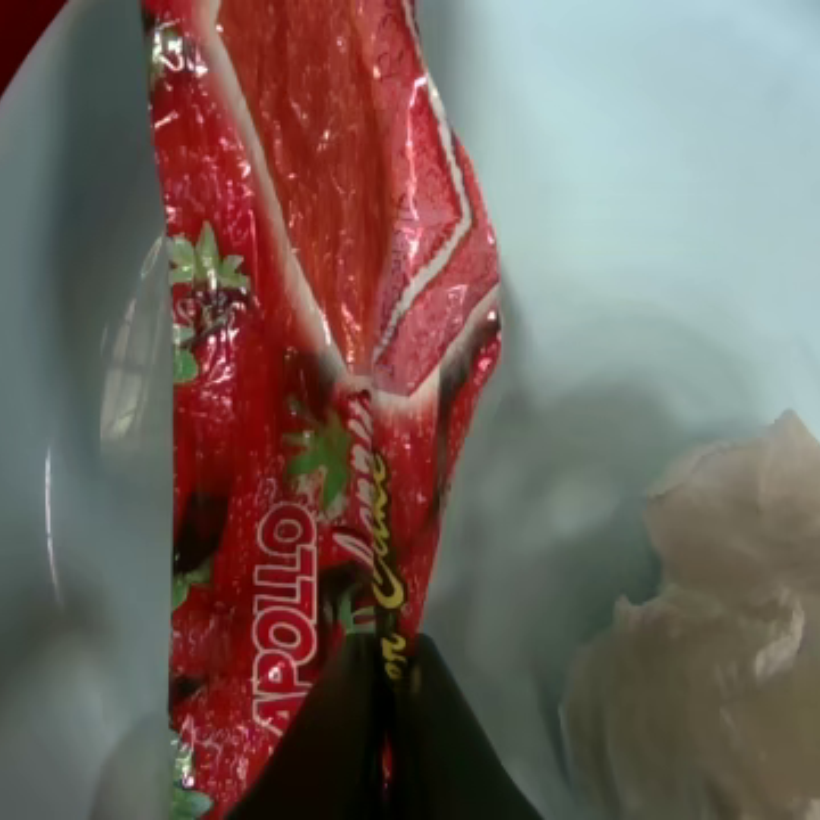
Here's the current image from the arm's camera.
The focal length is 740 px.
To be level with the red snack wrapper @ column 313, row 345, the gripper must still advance 0.5 inches.
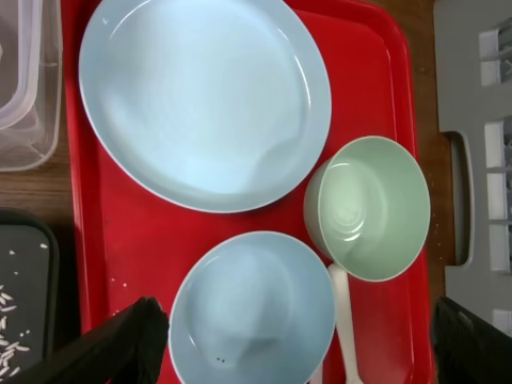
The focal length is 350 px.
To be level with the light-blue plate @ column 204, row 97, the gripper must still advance 7.8 inches.
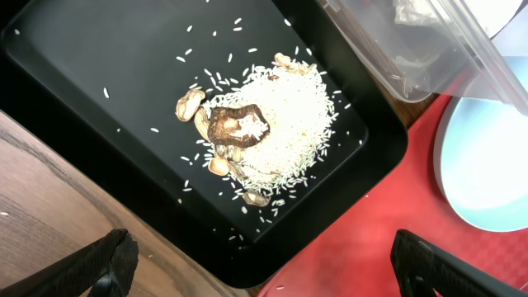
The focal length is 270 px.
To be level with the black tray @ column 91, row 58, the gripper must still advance 5.1 inches.
